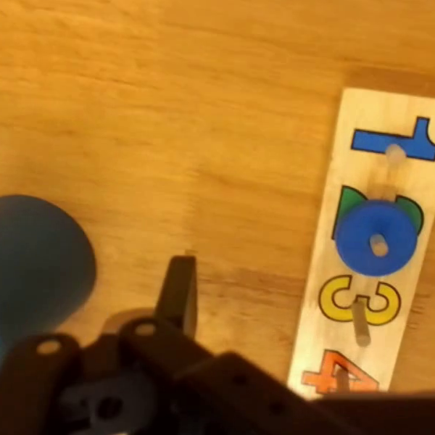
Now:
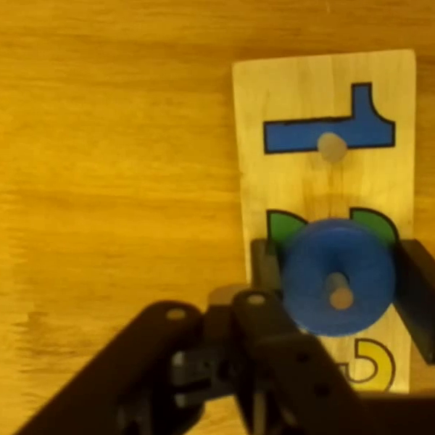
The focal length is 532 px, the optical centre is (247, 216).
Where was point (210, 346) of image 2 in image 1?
on the gripper
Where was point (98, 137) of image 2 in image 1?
[259, 144]
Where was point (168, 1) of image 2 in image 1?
[324, 66]
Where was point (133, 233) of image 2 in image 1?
[267, 209]
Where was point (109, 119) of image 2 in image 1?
[269, 134]
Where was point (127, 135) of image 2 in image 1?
[278, 146]
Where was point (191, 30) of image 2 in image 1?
[334, 86]
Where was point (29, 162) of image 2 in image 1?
[210, 152]
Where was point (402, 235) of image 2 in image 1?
moved
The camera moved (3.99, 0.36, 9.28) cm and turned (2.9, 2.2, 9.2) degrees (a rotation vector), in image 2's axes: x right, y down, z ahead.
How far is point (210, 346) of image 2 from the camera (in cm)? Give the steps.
Same point in image 1: it moves with the camera, so can't triangulate
Depth ≈ 11.6 cm
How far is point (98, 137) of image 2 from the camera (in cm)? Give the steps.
Same point in image 1: (259, 144)
Lens distortion: small
Corrected for the turn = (259, 144) rotated by (-2.9, -2.2, -9.2) degrees = (229, 172)
Disparity in x = 229 − 98 = 131 px
Pixels from centre = 229 − 247 = -18 px
Depth = (focal length × move right − pixels from centre × move ahead) / disparity = (532 × 3.99 − (-18) × 9.28) / 131 = (2122.68 − (-167.04)) / 131 = 2289.72 / 131 = 17.5 cm
